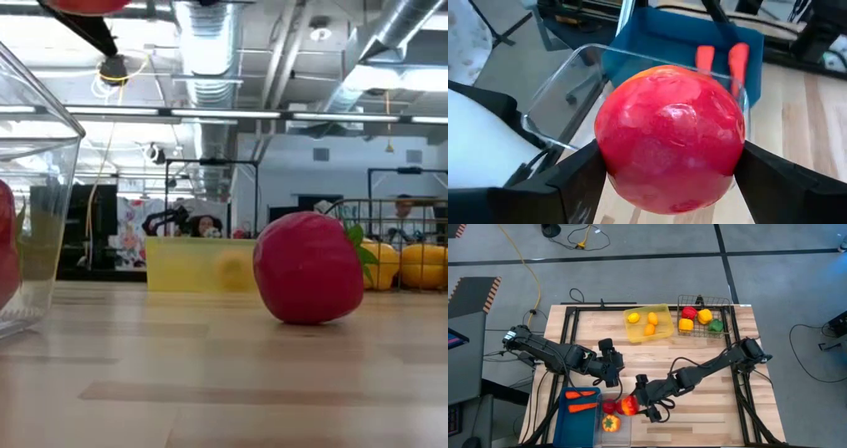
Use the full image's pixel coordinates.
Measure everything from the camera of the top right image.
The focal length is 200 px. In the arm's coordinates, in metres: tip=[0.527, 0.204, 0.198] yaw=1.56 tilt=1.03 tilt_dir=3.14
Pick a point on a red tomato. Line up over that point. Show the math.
Red tomato: at (670, 137)
Where the gripper would land: (670, 147)
Gap right in the image ≈ -0.003 m
Gap up in the image ≈ -0.011 m (measured in the arm's xy plane; from this camera angle, the point appears above the landing spot)
Image right, in the arm's axes = (cos(yaw), sin(yaw)) = (cos(1.56), sin(1.56)) = (0.011, 1.000)
Image up, in the arm's axes = (-sin(yaw), cos(yaw)) = (-1.000, 0.011)
Move = gap right · image right + gap up · image up = -0.003 · (0.011, 1.000) + (-0.011) · (-1.000, 0.011) = (0.011, -0.003) m
Goal = tip + move = (0.527, 0.204) + (0.011, -0.003) = (0.538, 0.201) m
Distance to move = √(0.011² + (-0.003)²) = 0.011 m
Already lined up (within 0.02 m)? 0.011 < 0.02, so yes
